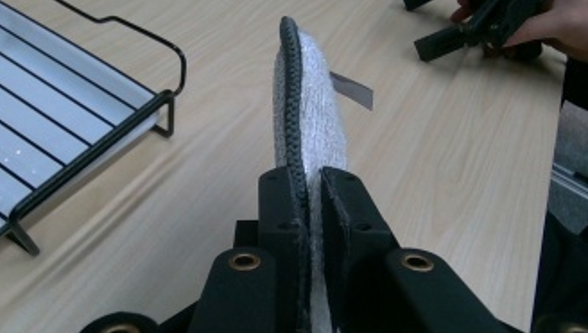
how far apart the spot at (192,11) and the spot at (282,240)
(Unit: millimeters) 331
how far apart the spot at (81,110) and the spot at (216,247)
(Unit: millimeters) 117
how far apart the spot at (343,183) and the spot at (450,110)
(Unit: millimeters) 291
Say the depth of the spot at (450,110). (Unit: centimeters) 35.5
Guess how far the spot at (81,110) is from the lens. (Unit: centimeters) 22.9
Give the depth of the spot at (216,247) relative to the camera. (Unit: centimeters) 22.0
